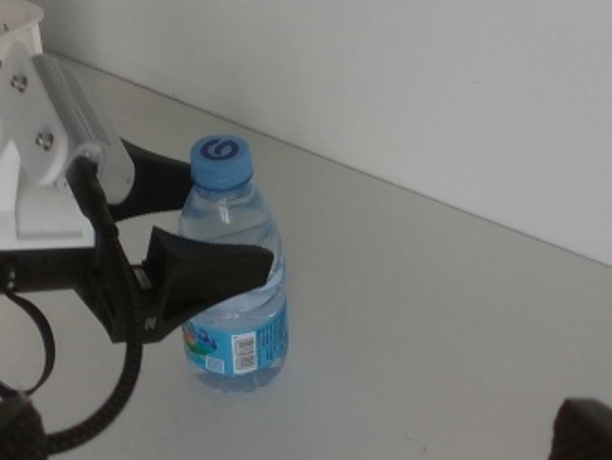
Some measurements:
### Q: distance between point x=611, y=43 and point x=471, y=337? [inches]
7.9 inches

### Depth reading at point x=611, y=43? [inches]
20.2 inches

### Point x=22, y=368 — depth? [inches]
20.5 inches

